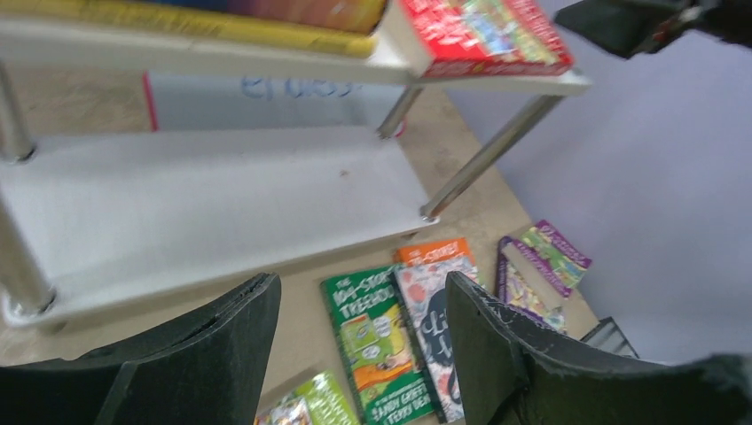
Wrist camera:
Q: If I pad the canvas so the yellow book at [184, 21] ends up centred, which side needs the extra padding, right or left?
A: left
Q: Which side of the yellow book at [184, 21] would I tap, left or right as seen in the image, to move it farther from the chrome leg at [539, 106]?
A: right
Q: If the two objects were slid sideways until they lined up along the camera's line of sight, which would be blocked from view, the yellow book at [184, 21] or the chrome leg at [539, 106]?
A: the chrome leg
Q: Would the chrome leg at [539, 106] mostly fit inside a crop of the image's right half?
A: yes
